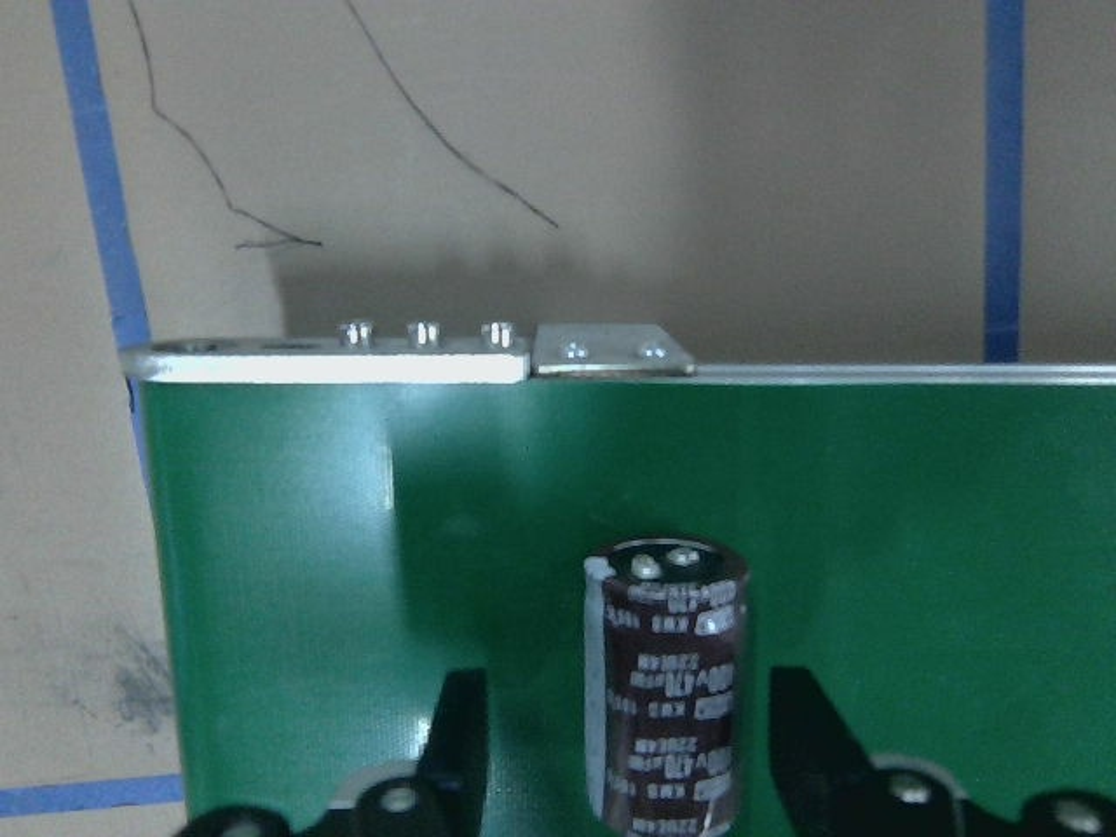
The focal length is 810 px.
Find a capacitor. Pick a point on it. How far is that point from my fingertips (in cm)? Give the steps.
Where the fingertips would meet: pixel (625, 711), depth ≈ 16.0 cm
Capacitor: pixel (665, 597), depth ≈ 14.5 cm
Forward = object depth - fingertip depth = 14.5 - 16.0 = -1.5 cm
Right of the fingertips ≈ 0.6 cm
Down from the fingertips ≈ -2.6 cm
Straight-line distance = √(forward² + right² + down²) = √((-1.5)² + 0.6² + (-2.6)²) = 3.1 cm
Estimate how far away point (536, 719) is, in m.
0.17
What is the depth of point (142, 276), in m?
0.23
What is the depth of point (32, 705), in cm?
25.2
